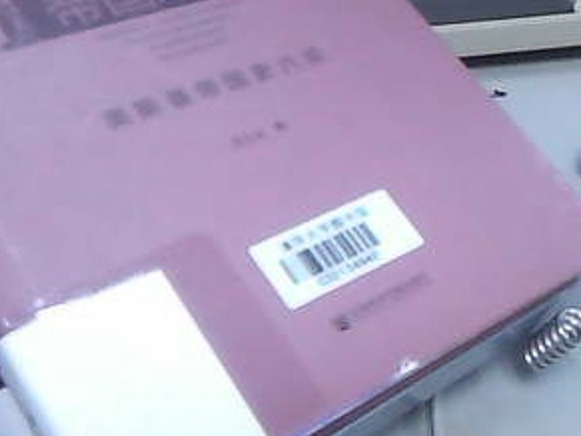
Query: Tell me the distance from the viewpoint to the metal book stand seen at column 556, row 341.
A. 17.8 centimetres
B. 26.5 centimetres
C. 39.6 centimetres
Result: B.
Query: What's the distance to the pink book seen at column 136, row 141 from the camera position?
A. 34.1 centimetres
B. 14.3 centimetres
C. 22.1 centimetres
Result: C.
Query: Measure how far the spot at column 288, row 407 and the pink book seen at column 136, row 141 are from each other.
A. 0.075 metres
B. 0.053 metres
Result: A.
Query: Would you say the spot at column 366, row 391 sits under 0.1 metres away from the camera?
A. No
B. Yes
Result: A.
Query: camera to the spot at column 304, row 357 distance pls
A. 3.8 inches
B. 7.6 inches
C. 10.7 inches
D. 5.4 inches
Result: B.
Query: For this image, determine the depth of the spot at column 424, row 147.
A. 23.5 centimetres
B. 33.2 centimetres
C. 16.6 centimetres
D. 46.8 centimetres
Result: A.
